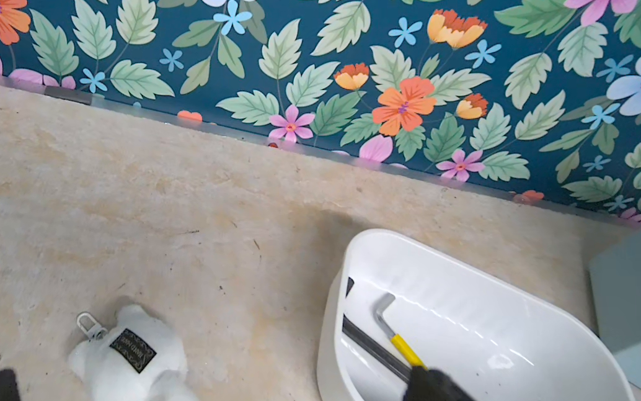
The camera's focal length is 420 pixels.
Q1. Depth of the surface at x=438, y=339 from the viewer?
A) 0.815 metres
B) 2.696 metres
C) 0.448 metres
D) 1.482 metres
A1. C)

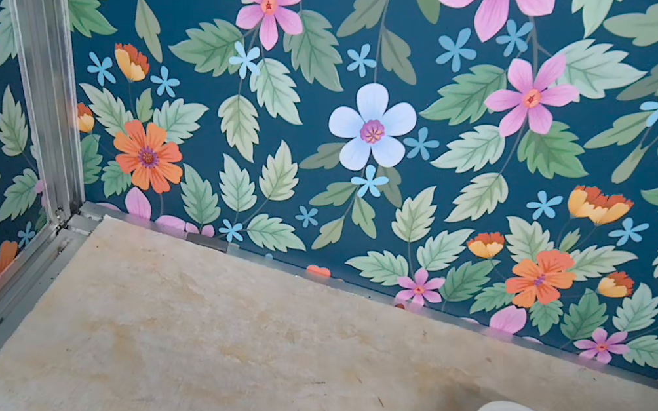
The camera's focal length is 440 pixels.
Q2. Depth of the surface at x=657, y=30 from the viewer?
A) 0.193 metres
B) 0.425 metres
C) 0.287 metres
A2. B)

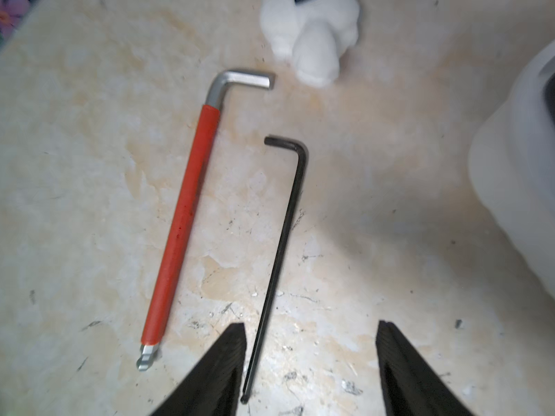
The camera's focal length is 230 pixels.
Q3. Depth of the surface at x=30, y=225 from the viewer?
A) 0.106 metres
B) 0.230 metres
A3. B)

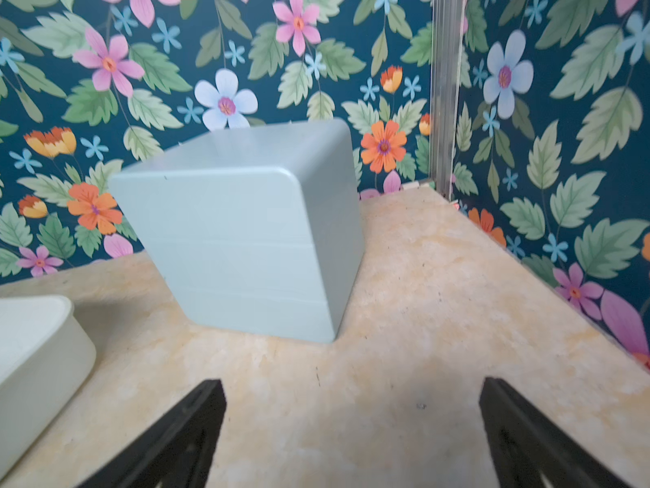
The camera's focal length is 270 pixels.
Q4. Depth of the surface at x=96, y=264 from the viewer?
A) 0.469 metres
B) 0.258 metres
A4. A)

